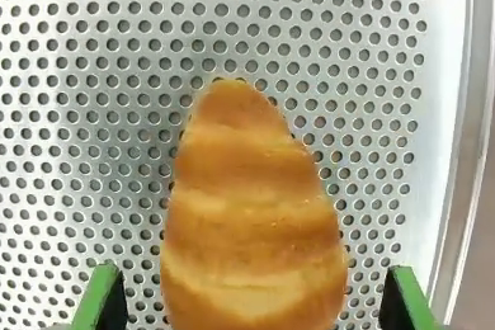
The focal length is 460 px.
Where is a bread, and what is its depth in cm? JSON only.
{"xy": [253, 253], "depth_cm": 14.1}
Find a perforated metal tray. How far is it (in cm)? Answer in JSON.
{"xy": [41, 20], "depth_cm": 15.9}
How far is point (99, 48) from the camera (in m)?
0.164
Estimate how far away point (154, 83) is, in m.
0.172
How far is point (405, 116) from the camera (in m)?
0.182
